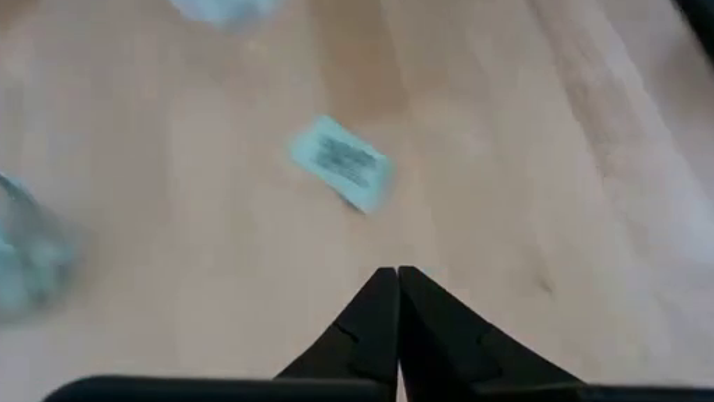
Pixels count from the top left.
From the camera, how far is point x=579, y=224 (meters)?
0.246 m.
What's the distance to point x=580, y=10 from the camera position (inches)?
12.0 in.
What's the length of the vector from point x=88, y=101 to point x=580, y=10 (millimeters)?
324 mm.
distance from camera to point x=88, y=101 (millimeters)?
278 mm.
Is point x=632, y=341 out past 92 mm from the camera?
Yes.
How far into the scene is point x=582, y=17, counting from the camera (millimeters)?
302 mm.
